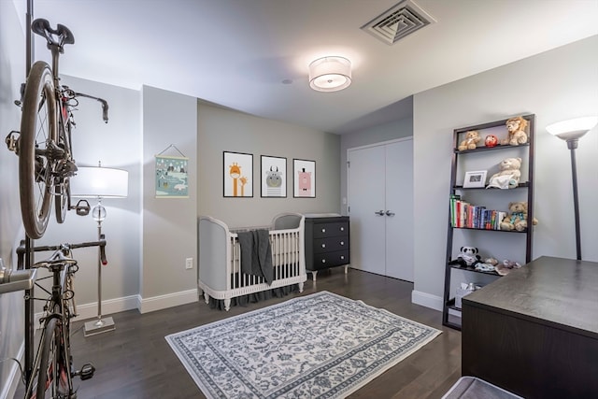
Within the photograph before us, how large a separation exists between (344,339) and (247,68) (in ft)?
7.94

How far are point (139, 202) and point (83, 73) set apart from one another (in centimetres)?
128

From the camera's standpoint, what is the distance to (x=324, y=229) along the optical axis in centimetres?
396

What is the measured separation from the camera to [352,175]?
4664 mm

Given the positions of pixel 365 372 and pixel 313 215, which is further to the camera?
pixel 313 215

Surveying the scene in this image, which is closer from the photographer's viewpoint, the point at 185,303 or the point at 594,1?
the point at 594,1

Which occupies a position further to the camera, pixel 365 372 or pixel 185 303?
pixel 185 303

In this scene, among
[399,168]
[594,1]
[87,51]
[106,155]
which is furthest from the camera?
[399,168]

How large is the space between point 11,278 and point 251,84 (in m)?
2.36

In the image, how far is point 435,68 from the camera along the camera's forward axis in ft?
7.78

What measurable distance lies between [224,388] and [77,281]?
1.99 m

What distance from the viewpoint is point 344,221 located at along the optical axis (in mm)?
4207

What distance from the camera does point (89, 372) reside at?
1.67 m

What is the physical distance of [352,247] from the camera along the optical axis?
4.64 metres

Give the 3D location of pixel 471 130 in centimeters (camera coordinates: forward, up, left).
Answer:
(250, 64, -160)

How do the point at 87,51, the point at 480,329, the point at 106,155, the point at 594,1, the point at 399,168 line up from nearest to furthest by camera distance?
the point at 480,329 → the point at 594,1 → the point at 87,51 → the point at 106,155 → the point at 399,168

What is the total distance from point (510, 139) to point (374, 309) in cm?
198

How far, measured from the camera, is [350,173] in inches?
185

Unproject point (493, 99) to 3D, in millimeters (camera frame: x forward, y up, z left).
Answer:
(2422, 898, -1749)

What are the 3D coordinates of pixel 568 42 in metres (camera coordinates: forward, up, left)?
(2.01, 1.17, -2.01)

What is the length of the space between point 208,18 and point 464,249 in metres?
2.78

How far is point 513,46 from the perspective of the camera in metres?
2.04

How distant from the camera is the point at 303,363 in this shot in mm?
1863
